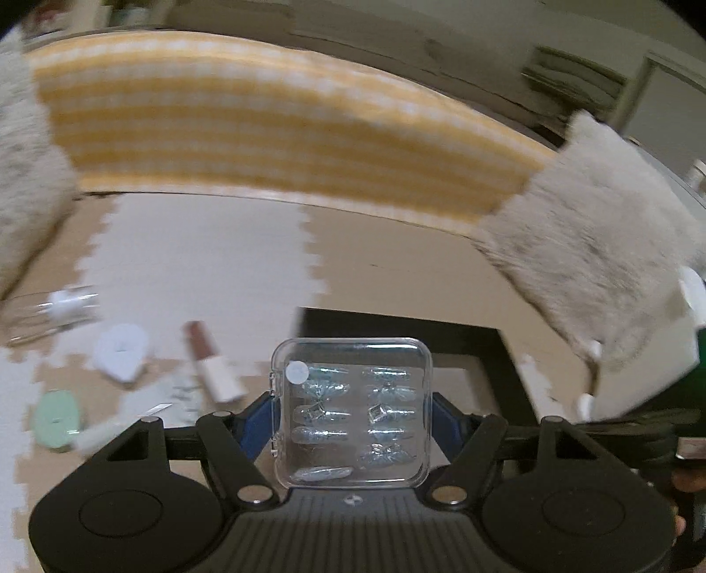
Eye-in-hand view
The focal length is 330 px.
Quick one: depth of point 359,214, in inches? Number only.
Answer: 19.8
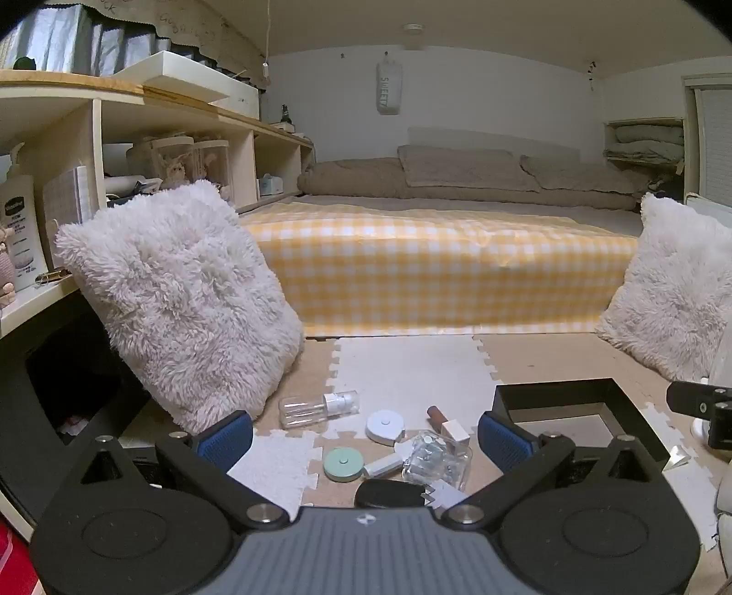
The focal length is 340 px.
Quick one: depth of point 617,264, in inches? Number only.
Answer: 23.1
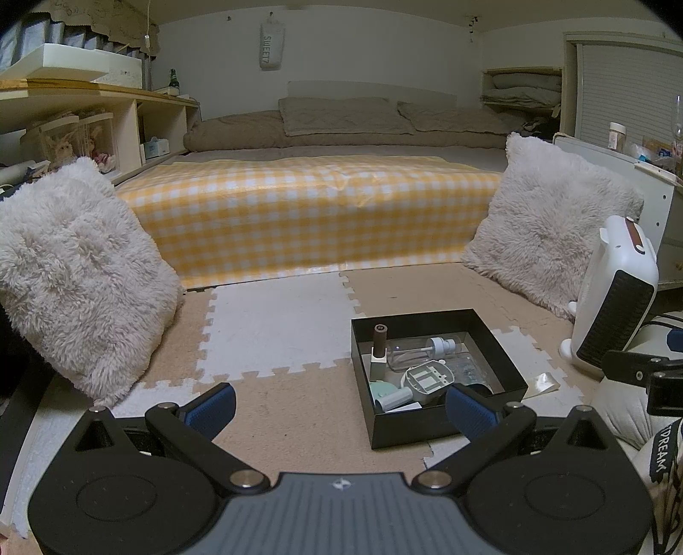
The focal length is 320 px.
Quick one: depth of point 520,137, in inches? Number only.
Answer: 23.9
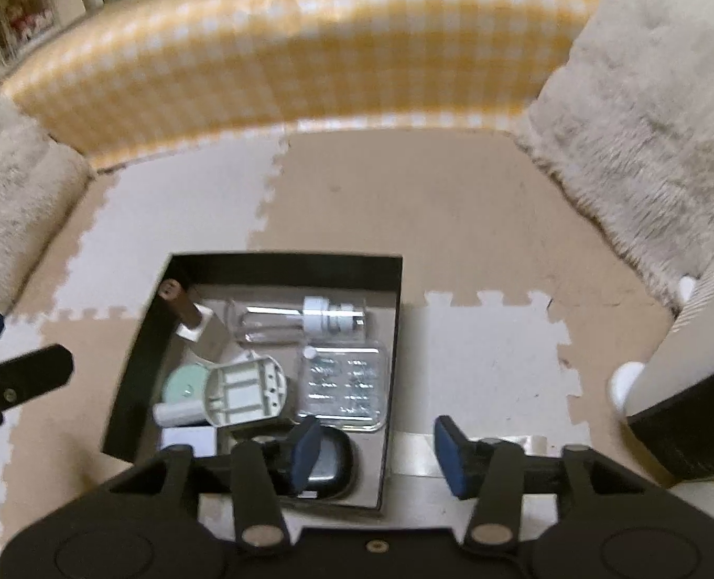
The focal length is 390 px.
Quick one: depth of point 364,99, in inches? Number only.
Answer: 18.7
